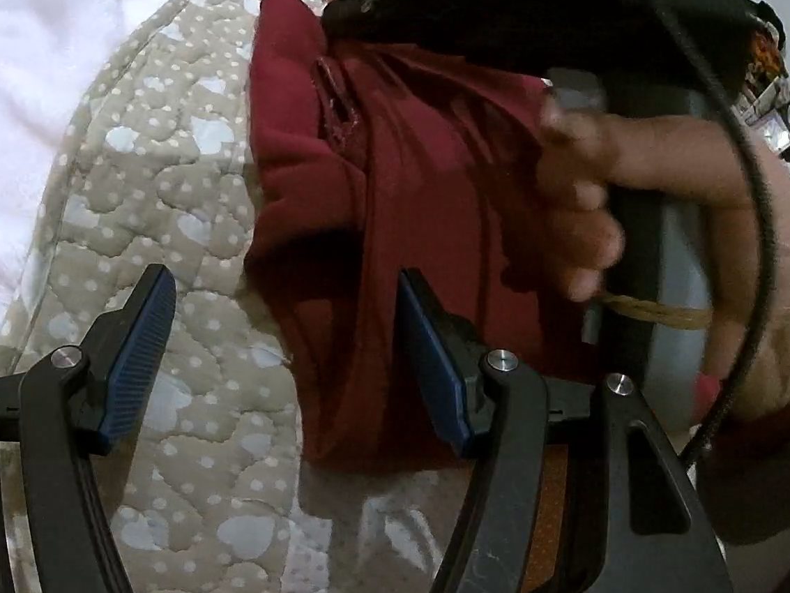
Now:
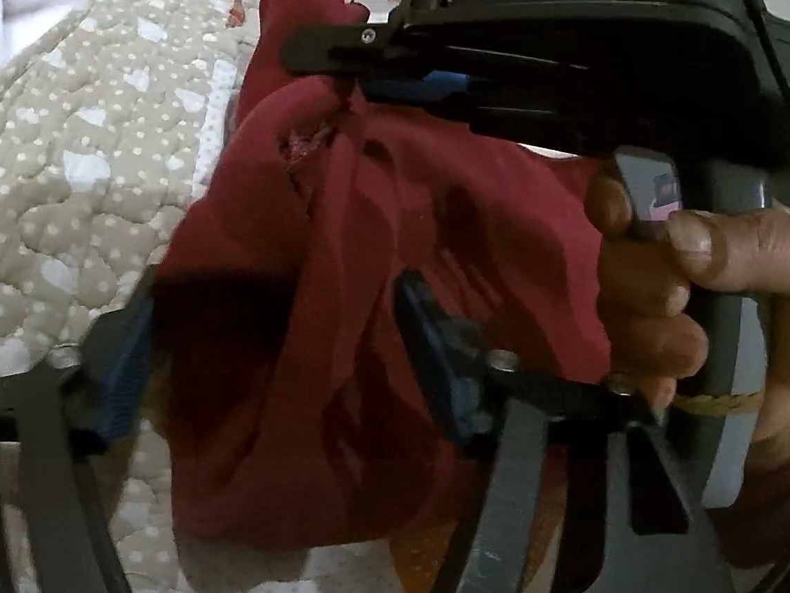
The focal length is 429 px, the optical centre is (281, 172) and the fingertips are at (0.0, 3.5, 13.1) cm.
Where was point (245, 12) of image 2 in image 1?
out of view
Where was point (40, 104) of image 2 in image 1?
[165, 73]
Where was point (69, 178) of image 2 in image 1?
[197, 142]
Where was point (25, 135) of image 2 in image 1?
[154, 102]
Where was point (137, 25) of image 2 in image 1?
[242, 1]
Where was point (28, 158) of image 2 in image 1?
[159, 122]
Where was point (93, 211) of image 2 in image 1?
[221, 172]
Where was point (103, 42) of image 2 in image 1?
[214, 17]
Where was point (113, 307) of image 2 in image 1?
[239, 260]
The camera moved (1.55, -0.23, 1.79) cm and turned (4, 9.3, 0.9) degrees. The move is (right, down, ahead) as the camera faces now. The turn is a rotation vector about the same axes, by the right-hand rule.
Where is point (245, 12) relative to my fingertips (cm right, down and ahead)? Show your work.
In image 1: out of view, so can't triangulate
Depth: about 26.6 cm
Right of the camera: about -2.4 cm
Down from the camera: about -10.5 cm
Offset = (right, down, depth) - fingertips = (-2.4, -10.5, 26.6) - (0.0, 3.5, 13.1) = (-2.4, -14.0, 13.5) cm
Between the fingers? no
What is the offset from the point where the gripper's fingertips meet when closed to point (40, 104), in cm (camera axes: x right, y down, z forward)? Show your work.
In image 1: (165, 73)
Lens distortion: too large to triangulate
Depth: about 14.0 cm
Right of the camera: about -9.0 cm
Down from the camera: about -2.5 cm
Offset = (right, down, depth) - fingertips = (-9.0, -2.5, 14.0) - (0.0, 3.5, 13.1) = (-9.0, -6.0, 0.9) cm
Between the fingers? no
